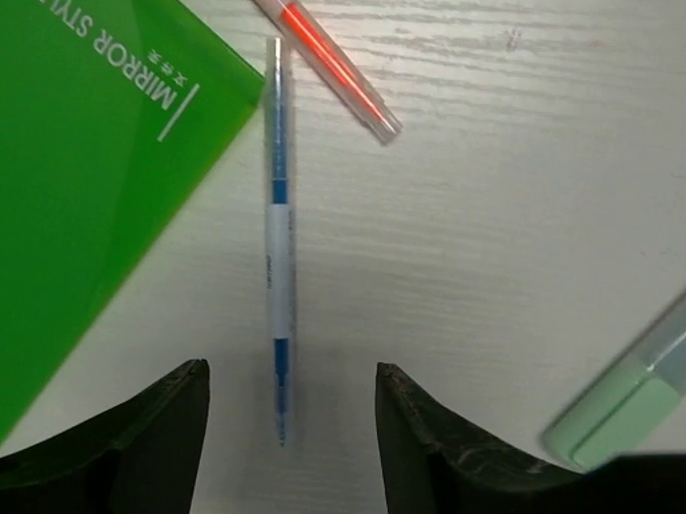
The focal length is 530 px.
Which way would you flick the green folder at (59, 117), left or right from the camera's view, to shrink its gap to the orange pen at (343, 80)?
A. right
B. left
A. right
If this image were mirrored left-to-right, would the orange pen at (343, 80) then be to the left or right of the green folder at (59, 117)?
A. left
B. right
A. left
